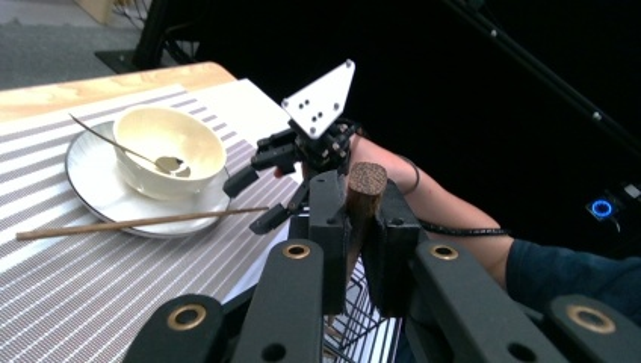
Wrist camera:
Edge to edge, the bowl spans 119 millimetres.
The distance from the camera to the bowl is 404 millimetres.
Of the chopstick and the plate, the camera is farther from the plate.
